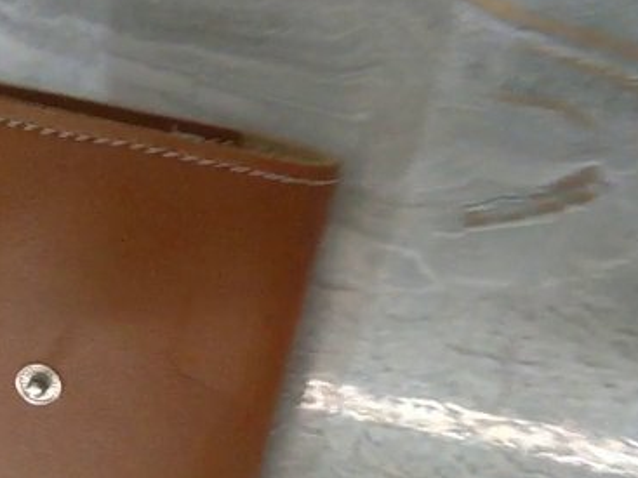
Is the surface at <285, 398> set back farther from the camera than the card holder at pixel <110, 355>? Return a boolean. True
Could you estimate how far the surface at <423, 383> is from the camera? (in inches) 5.4
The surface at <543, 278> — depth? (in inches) 5.0
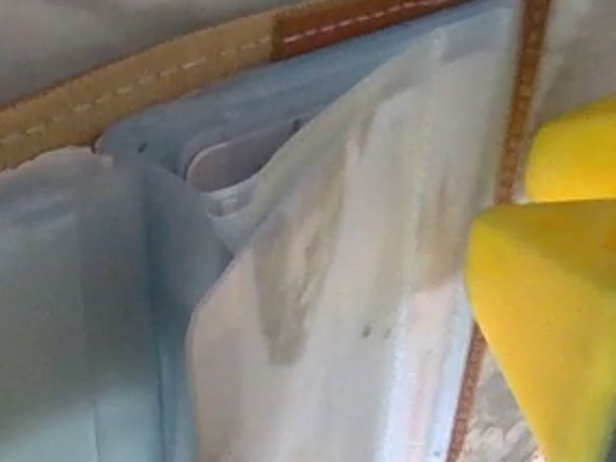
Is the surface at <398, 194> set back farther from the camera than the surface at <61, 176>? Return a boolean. True
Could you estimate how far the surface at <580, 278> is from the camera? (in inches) 4.2
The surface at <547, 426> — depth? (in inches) 4.7
